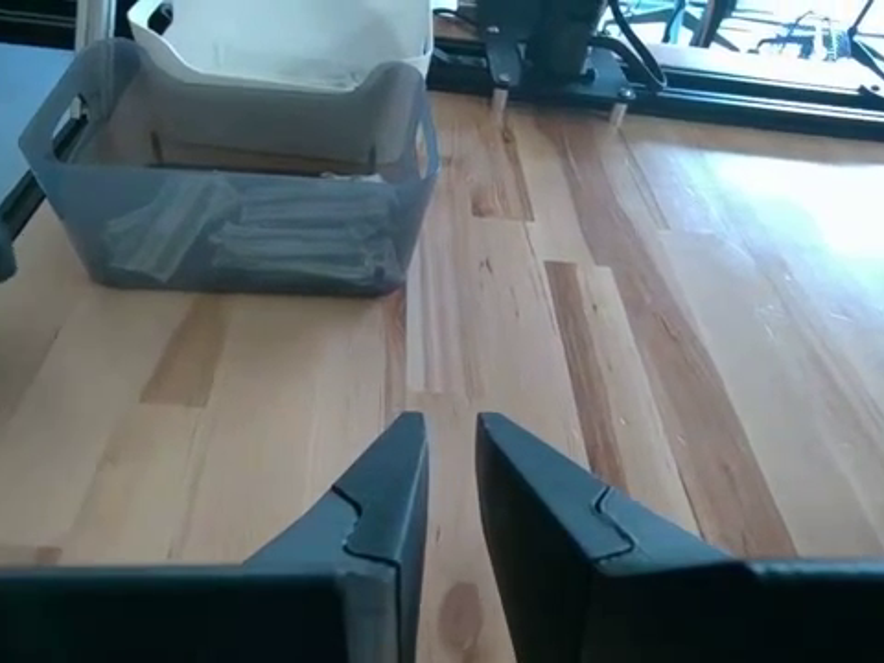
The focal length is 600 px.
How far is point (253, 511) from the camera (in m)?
0.246
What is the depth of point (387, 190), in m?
0.291
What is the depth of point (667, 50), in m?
0.596
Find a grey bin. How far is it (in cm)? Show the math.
Position in the image: (229, 190)
Opposite edges: (27, 155), (432, 189)
Size in pixels = √((432 − 27)² + (189 − 155)²) = 406 px
True size ≈ 18.8 cm
Distance = focal length × true size / size in pixels = 600 × 18.8 / 406 = 27.8 cm
